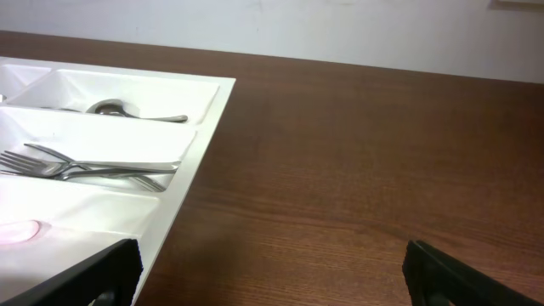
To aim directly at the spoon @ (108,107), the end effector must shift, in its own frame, down.
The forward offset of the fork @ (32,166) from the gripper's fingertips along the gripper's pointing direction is 202 mm.
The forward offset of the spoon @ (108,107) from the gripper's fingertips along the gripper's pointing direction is 309 mm.
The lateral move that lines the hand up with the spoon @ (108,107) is 233 mm to the left.
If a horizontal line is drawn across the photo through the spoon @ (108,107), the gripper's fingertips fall below it.
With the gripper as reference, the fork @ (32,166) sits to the left.
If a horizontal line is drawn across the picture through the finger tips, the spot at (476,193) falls above it.
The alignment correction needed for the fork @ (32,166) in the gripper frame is 270 mm to the left and 72 mm down.
